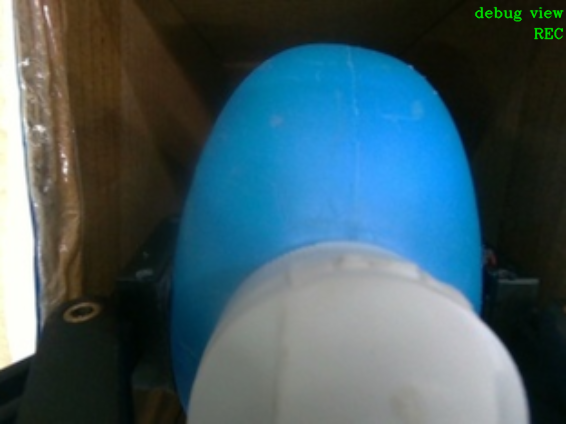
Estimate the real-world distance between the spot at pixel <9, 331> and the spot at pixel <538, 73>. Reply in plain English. approx 12.7 inches
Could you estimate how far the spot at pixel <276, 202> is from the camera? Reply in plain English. 2.7 inches, roughly.
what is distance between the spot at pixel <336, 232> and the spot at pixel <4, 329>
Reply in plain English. 11.4 inches or so.
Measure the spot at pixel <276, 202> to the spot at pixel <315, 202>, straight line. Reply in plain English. Roughly 0.3 inches in a straight line.
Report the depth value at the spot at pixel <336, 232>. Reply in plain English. It's 2.7 inches away.
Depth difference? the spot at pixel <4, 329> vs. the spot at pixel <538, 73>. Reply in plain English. Something like 6.7 inches.
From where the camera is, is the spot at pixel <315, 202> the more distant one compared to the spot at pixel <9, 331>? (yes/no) no
